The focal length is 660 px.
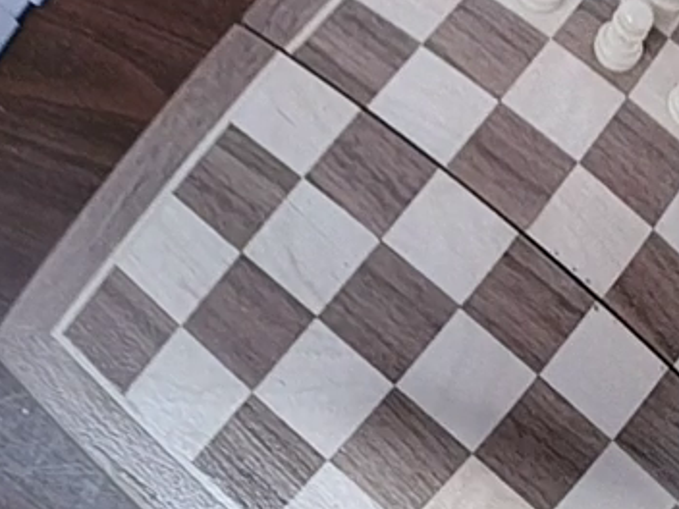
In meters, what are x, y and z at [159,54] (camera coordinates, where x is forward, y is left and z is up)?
(0.241, 0.068, 0.079)

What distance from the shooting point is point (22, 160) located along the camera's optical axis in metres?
0.241

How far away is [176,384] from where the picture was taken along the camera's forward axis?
19.5 centimetres

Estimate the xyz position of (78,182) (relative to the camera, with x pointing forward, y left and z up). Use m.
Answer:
(0.236, 0.099, 0.029)

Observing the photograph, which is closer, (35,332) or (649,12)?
(649,12)

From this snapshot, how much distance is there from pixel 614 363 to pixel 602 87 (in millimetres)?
85

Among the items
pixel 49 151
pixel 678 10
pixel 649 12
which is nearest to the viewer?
pixel 649 12

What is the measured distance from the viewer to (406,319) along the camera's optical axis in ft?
0.624

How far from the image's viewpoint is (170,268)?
0.201 metres

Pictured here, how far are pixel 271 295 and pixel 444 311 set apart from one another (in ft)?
0.170

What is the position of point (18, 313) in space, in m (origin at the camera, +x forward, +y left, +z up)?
(0.205, 0.110, -0.019)

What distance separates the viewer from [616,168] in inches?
7.48

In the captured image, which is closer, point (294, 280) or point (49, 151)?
point (294, 280)

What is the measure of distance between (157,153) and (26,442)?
12.2 cm

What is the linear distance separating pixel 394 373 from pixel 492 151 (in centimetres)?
7.3

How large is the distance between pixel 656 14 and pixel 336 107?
115 millimetres

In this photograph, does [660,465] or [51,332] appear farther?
[51,332]

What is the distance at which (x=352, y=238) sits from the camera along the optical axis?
0.641 feet

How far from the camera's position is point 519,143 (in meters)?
0.194

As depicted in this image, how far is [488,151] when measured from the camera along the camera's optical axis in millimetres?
195

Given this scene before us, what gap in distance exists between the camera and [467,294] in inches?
7.45

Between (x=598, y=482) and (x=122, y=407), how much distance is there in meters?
0.149

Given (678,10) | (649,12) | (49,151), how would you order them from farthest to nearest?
(49,151), (678,10), (649,12)
